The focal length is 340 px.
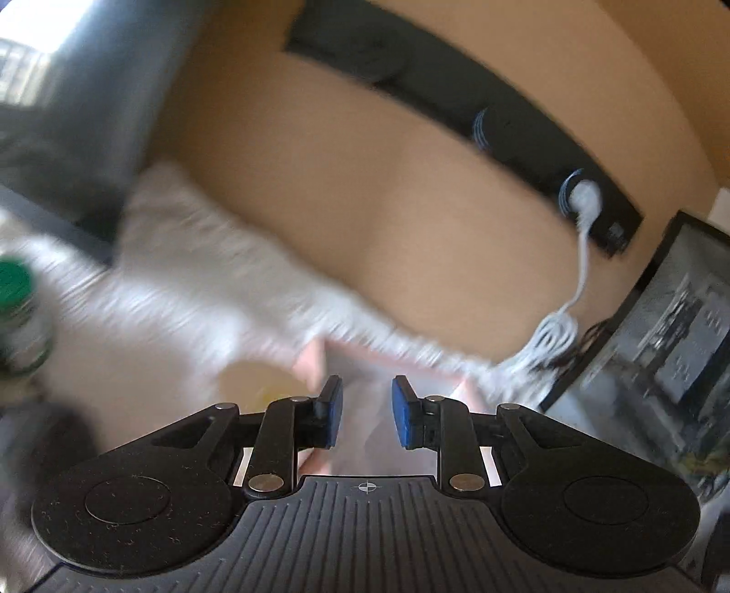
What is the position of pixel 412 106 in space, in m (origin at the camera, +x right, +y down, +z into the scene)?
(0.047, -0.200, 0.305)

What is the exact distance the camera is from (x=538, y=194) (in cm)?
35.3

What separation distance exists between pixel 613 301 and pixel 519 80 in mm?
354

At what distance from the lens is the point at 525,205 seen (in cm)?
36.0

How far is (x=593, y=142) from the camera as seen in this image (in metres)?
0.314

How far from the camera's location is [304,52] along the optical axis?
0.271 metres

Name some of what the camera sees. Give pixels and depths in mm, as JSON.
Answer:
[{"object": "pink box", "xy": [315, 365], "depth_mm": 293}, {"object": "black power strip", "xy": [411, 78], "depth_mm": 280}]

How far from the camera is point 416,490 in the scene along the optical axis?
5.9 cm

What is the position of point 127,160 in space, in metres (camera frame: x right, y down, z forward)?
(-0.173, -0.104, 0.186)

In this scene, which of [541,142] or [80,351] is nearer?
[80,351]

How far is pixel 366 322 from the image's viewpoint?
0.383m

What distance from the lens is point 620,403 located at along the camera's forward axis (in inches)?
13.53

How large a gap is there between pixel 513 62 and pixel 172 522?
42.4 cm

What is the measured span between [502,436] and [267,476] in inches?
2.38

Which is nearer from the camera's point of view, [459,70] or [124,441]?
[124,441]

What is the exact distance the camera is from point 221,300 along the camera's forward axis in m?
0.308

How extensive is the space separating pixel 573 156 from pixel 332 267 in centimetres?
31.6

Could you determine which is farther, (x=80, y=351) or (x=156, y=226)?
(x=156, y=226)
